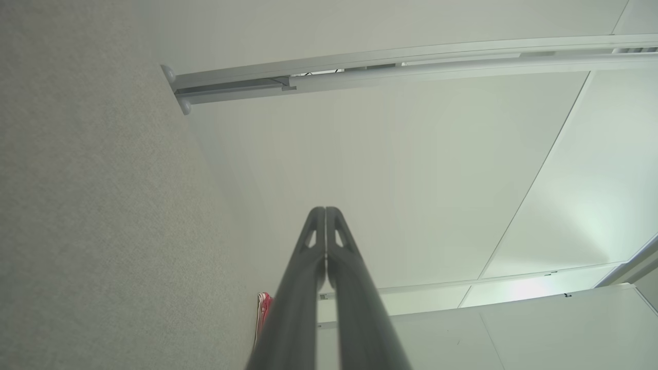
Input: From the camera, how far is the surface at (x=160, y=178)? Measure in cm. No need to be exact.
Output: That's 26 centimetres.
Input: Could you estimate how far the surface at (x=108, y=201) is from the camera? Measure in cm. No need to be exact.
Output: Its depth is about 19 centimetres.
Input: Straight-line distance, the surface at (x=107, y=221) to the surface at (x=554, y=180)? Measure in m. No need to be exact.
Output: I'd say 1.13 metres.
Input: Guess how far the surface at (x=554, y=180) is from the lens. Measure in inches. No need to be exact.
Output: It's about 32 inches away.
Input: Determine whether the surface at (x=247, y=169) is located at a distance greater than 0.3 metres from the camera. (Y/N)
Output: Y
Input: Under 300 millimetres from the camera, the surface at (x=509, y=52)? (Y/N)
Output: N
